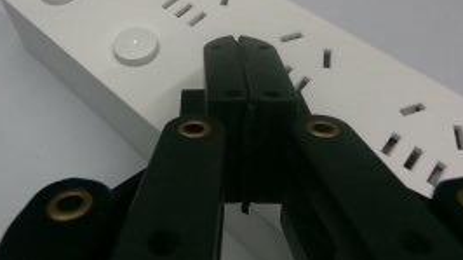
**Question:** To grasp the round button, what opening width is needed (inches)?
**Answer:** 0.6 in

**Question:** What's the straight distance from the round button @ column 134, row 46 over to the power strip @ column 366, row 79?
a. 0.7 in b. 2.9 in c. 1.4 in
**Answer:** b.

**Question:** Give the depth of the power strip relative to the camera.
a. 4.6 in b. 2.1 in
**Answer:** a.

